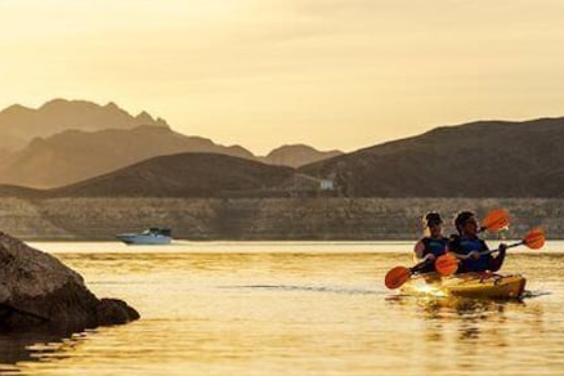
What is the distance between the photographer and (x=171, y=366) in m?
33.3

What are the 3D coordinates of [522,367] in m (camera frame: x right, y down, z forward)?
(4.23, 3.17, 32.37)

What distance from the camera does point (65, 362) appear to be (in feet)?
113

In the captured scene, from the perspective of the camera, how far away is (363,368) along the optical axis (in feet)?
106

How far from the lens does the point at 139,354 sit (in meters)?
36.3

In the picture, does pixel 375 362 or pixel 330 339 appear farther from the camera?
pixel 330 339

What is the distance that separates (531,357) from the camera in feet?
114

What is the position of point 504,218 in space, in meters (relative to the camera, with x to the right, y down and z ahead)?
(7.18, 0.98, 59.47)

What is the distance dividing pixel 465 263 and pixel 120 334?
17231mm

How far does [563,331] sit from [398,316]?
26.7 ft

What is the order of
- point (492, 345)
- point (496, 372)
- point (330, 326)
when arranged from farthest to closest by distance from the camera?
point (330, 326) → point (492, 345) → point (496, 372)

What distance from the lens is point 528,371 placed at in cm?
3156

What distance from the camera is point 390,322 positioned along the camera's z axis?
47022 millimetres

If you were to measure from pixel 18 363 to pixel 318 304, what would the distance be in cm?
2302

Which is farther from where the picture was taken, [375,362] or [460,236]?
[460,236]

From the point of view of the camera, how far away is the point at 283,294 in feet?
210

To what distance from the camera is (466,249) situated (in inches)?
2281

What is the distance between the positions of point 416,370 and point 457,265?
2504 centimetres

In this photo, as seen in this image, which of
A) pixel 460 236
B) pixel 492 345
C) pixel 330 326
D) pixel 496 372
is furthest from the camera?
pixel 460 236

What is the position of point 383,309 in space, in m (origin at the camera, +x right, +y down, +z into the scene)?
(2.94, 3.54, 53.61)

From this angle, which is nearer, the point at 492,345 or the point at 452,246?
the point at 492,345

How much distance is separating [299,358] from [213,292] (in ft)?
104

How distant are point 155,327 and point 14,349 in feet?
24.7
